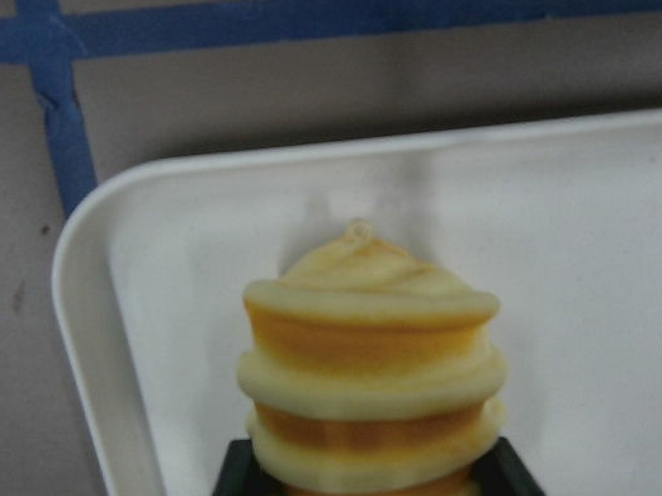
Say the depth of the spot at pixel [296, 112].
14.4 cm.
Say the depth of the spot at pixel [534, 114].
14.5 cm.
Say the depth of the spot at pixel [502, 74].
14.2 cm.
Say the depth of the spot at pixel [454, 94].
14.3 cm.
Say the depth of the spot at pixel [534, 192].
15.0 cm.
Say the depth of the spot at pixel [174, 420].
16.8 cm.
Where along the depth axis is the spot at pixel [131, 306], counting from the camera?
15.6 cm.
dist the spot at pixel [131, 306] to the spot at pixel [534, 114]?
11.4 cm.
